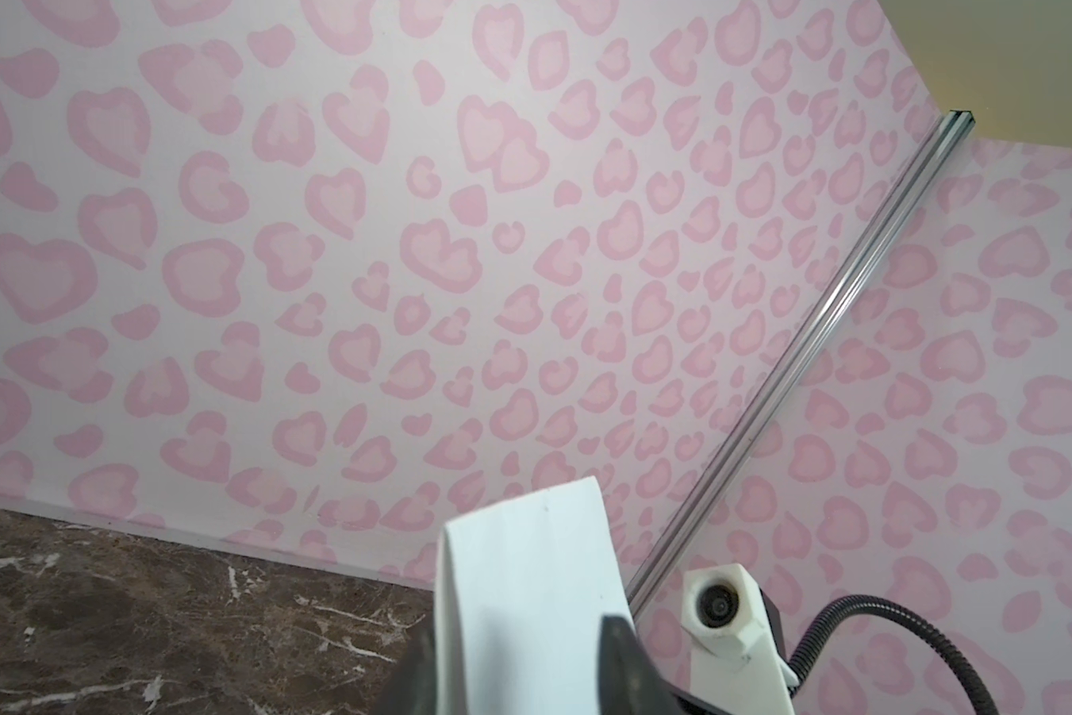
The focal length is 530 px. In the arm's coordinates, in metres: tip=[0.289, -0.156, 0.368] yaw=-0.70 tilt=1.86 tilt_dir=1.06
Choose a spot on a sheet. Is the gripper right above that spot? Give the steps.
Sheet: pixel (528, 607)
Going straight down, the gripper lands at: (491, 687)
Error right in the image ≈ 0.003 m
Error up in the image ≈ 0.013 m
Image right, in the arm's axes = (cos(yaw), sin(yaw)) = (cos(-0.70), sin(-0.70)) = (0.765, -0.644)
Image up, in the arm's axes = (-sin(yaw), cos(yaw)) = (0.644, 0.765)
Move = error right · image right + error up · image up = 0.003 · (0.765, -0.644) + 0.013 · (0.644, 0.765) = (0.011, 0.008) m
Goal = tip + move = (0.289, -0.156) + (0.011, 0.008) = (0.300, -0.148) m
Distance to move = √(0.011² + 0.008²) = 0.014 m
Lined up (within 0.02 m)? 0.014 < 0.02, so yes
